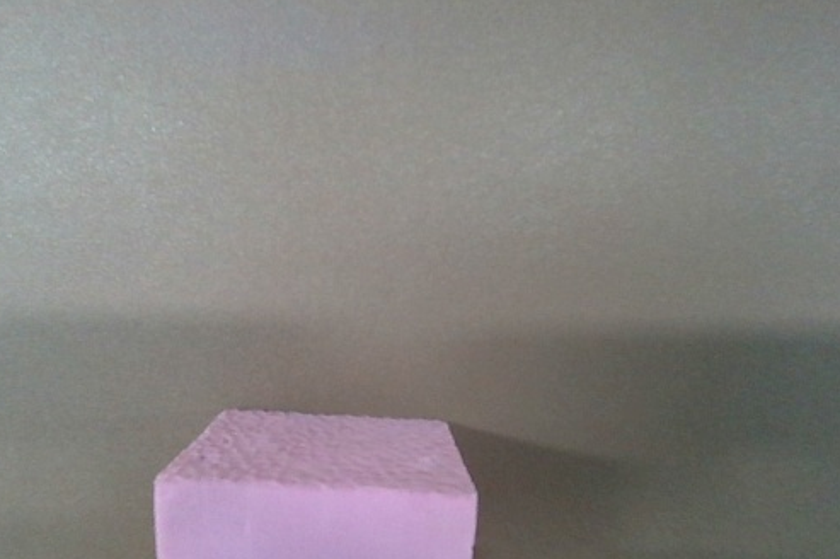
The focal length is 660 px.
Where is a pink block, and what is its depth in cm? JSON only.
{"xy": [297, 518], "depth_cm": 11.6}
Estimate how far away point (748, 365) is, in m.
0.169
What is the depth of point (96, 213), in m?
0.170
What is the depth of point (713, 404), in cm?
17.1
